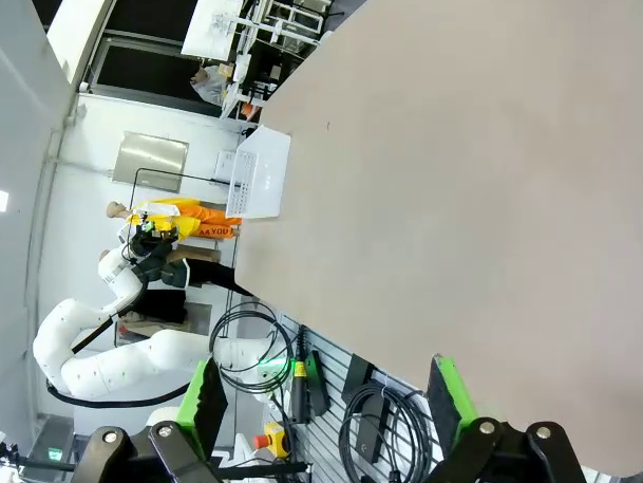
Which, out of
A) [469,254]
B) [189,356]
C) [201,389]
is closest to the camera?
[201,389]

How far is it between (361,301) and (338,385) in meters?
0.380

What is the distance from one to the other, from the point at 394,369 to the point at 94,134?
15.114 feet

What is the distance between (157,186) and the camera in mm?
4122

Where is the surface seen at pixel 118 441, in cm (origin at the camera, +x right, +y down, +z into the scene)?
(-5.4, 5.2, 8.1)

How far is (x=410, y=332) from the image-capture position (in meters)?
0.394

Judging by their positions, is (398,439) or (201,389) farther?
(398,439)

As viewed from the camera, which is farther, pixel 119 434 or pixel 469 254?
pixel 469 254

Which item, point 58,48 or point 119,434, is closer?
point 119,434

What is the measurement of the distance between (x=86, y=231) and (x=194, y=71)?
2.364 m

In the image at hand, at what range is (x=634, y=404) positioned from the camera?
0.167m

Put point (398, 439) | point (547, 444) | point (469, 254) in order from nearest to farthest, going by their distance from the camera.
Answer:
point (547, 444) → point (469, 254) → point (398, 439)

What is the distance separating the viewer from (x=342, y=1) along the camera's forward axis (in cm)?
309.6

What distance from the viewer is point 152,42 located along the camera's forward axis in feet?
13.135

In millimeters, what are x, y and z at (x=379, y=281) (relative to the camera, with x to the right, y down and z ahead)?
(71, 49, 462)

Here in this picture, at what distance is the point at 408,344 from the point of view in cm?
39.3

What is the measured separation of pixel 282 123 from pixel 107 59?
4.359 meters

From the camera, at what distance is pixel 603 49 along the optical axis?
0.700ft

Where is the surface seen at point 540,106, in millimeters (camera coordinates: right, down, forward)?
(186, -117, 275)

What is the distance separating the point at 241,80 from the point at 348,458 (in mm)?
2934

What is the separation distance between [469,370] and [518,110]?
237 mm

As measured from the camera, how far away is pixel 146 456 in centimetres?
8.3

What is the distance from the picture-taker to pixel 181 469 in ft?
0.247
